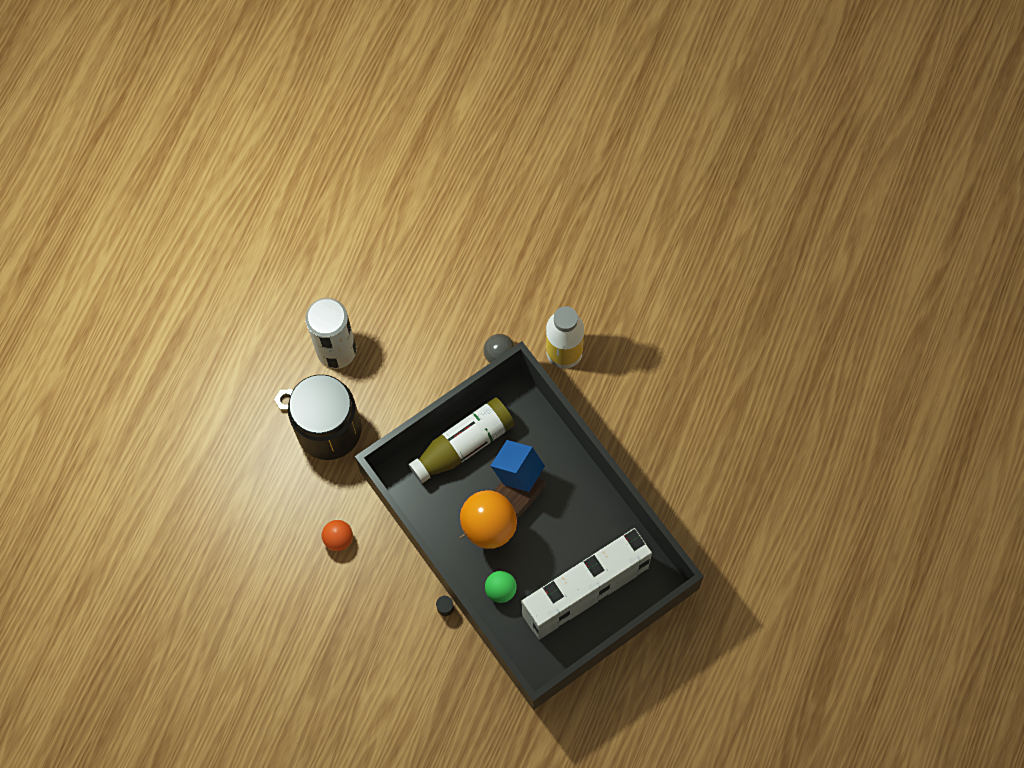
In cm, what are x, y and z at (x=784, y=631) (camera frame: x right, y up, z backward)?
(34.2, -31.1, -243.7)

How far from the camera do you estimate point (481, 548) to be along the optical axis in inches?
97.33

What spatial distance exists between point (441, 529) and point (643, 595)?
271mm

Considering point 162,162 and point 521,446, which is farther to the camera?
point 162,162

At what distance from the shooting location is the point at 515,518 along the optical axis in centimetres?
240.8

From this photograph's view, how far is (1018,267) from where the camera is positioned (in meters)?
2.58

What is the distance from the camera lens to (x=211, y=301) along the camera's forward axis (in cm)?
258.5

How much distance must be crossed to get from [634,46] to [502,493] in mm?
674

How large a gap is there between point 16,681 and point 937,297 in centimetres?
129.0

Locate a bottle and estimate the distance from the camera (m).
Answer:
[564, 338], 2.451 m

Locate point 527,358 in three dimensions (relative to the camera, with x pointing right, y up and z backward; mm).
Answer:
(20, 33, -2477)

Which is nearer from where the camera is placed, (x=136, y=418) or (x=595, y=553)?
(x=595, y=553)

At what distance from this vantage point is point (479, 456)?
8.235ft

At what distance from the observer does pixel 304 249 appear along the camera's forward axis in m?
2.61

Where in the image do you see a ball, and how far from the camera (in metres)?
(500, 586), 2.417 metres

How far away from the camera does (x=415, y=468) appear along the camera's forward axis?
8.096 ft

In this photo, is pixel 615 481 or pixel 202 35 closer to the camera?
pixel 615 481

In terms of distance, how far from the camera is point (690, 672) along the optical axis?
2.42m

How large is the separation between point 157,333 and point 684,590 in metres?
0.78
